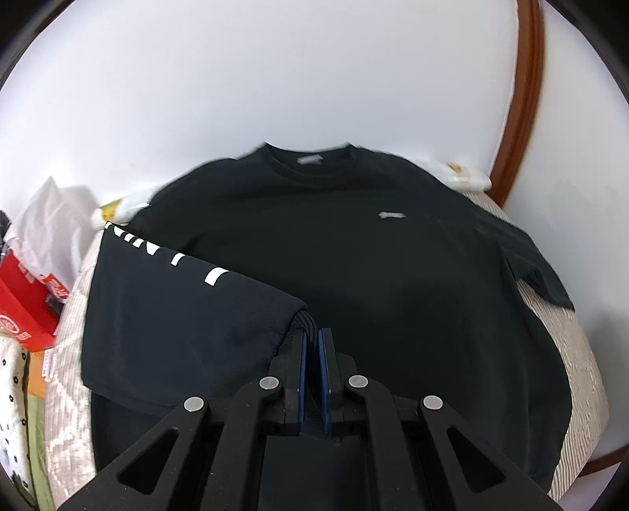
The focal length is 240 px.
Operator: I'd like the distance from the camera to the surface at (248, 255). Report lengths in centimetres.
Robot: About 28.2cm.
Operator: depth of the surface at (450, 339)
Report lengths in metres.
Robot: 0.219m from the camera.
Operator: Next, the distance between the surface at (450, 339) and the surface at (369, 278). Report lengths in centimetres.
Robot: Best guess: 11.5cm.
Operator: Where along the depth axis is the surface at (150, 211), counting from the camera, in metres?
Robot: Depth: 0.316m.
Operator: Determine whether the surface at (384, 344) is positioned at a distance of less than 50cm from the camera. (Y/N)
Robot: Y.
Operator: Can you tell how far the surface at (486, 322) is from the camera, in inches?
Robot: Approximately 8.9in.
